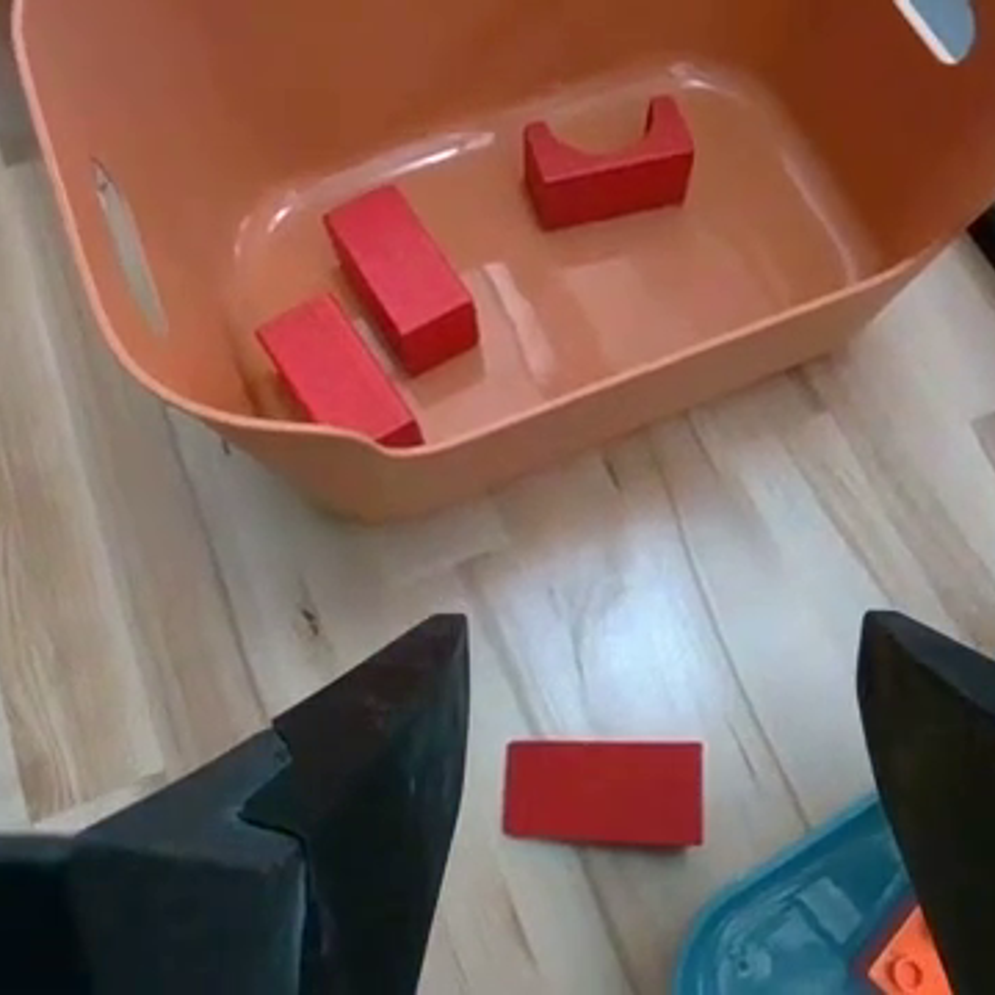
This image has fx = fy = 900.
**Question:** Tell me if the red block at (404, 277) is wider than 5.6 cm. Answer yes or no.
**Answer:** no

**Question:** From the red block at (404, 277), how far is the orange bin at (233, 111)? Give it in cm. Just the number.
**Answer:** 9

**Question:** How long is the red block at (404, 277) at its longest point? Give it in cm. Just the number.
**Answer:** 7

